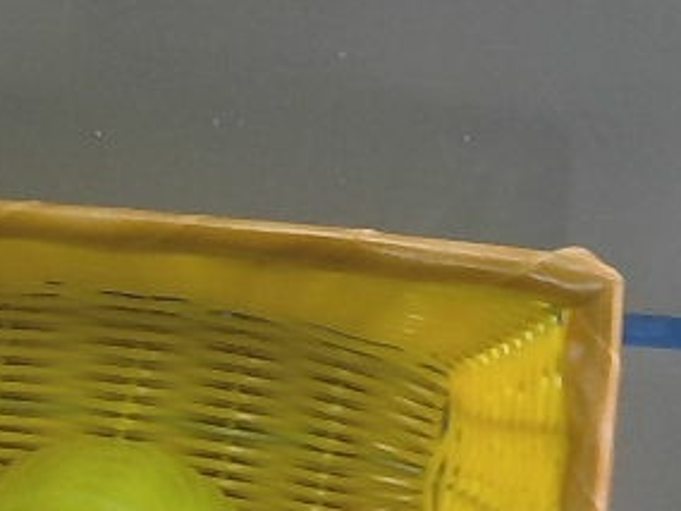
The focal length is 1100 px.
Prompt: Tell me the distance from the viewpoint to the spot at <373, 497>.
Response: 35.2 centimeters

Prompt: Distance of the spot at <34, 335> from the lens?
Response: 35.0 centimeters

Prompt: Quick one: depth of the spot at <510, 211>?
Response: 35.2 centimeters

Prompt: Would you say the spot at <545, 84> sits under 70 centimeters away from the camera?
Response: yes

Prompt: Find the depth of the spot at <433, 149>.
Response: 35.2 centimeters

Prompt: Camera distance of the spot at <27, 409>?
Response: 35.2 centimeters

